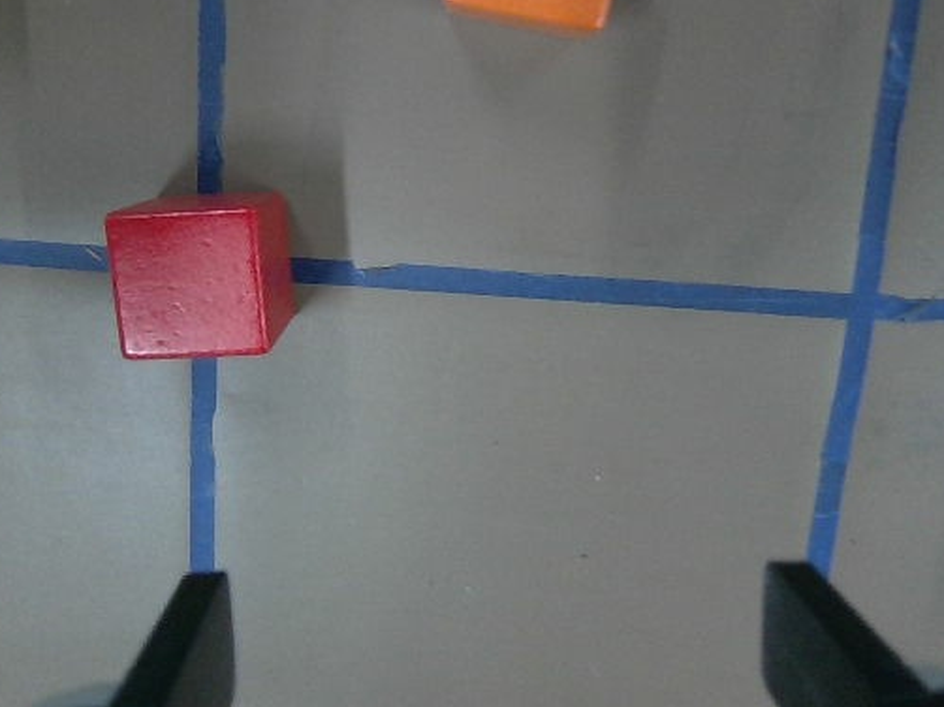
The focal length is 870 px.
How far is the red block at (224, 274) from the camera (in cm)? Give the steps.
Actual span ~ 5.8 cm
Endpoints: (113, 283), (287, 270)
Apparent span = sqrt((287 - 113)**2 + (283 - 270)**2) = 174 px
Depth = focal length * actual span / apparent span = 870 * 5.8 / 174 = 29.0 cm
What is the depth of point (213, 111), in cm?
31.7
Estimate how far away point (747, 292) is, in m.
0.324
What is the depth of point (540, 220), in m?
0.321
